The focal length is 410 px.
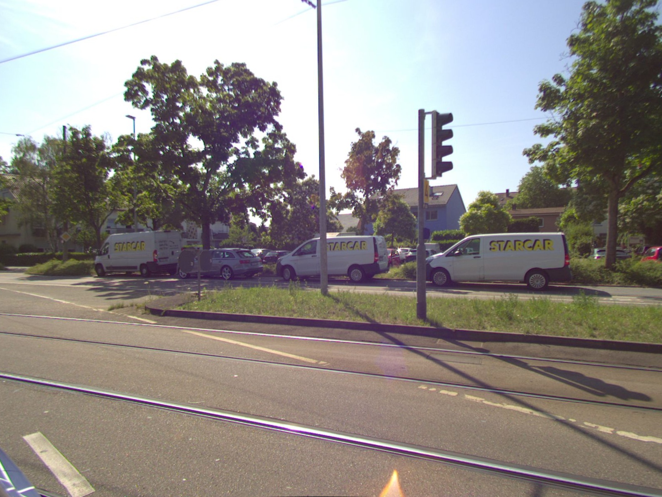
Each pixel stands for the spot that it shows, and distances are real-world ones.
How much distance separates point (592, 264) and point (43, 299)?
19192 millimetres

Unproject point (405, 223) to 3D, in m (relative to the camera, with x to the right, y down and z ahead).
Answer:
(7.73, -2.53, 42.99)

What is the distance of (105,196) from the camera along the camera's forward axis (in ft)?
96.5

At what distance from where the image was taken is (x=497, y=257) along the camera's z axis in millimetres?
14401

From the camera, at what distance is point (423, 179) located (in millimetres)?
7180

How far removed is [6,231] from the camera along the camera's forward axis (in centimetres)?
4691

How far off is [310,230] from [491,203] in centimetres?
2086

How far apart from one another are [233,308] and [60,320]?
145 inches

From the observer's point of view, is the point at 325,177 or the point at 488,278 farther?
the point at 488,278

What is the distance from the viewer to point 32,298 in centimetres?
1281

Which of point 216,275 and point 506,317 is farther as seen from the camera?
point 216,275

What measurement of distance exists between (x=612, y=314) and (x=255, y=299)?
6.81m

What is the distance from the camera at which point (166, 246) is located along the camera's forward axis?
22.6 m

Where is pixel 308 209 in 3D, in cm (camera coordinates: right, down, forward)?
(-264, -436, 4715)

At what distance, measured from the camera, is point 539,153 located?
15.4m

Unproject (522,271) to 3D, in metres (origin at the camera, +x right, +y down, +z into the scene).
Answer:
(6.44, 0.73, 14.09)

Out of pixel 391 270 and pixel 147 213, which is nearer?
pixel 391 270

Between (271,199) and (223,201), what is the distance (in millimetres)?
5645

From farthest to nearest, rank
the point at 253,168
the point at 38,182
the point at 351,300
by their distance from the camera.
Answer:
the point at 38,182 → the point at 253,168 → the point at 351,300

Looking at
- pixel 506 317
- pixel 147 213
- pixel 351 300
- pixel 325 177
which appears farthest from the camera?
pixel 147 213

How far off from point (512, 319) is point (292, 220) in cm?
4014

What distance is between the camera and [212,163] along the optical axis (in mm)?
24232

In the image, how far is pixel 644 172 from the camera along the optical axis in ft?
50.1
